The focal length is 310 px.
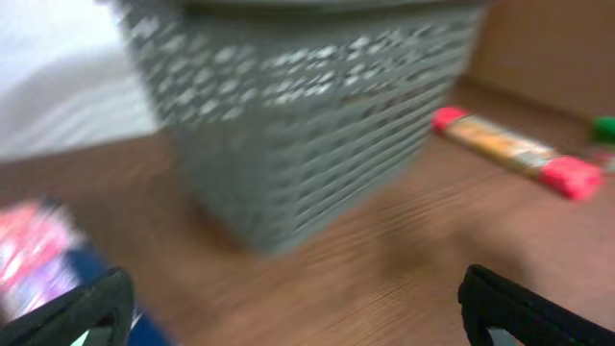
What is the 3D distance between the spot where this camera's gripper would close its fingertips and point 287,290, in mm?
255

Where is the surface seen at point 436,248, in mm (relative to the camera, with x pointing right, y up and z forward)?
(162, -94, 393)

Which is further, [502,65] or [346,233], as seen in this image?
[502,65]

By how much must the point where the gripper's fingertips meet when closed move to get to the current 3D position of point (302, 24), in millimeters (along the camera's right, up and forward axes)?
(-3, 132, 110)

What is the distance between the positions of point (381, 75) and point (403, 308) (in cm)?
23.7

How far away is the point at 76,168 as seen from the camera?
0.484 m

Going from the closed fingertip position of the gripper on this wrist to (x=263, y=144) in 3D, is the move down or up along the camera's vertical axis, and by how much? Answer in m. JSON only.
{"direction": "up", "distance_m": 0.057}

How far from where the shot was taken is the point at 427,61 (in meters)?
0.342

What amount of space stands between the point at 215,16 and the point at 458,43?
294 millimetres

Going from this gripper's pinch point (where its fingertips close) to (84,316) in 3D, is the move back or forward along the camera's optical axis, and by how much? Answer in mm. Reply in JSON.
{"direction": "back", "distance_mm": 26}

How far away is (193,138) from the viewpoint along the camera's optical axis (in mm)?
323

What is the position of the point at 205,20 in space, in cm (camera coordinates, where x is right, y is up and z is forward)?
(-7.0, 10.4, 21.0)

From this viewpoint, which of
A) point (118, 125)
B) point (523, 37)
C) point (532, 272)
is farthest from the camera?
point (523, 37)

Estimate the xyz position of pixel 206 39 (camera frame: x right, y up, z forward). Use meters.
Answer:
(-0.073, 0.095, 0.220)

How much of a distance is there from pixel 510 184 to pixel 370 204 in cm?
26.0

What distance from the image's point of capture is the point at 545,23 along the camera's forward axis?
0.811 meters

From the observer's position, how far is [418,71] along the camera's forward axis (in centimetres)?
34.3

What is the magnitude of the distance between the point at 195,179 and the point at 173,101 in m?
0.118

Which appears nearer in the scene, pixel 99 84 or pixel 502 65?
pixel 99 84

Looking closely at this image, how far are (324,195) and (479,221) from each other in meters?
0.244

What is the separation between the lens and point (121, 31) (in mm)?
490

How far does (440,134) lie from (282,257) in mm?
462

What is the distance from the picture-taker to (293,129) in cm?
25.4

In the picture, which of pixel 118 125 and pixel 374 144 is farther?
pixel 118 125

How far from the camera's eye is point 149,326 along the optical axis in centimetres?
24.1

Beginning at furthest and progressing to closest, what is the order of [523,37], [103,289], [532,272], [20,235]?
[523,37] > [532,272] > [20,235] > [103,289]

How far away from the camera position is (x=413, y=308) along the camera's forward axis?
32.3cm
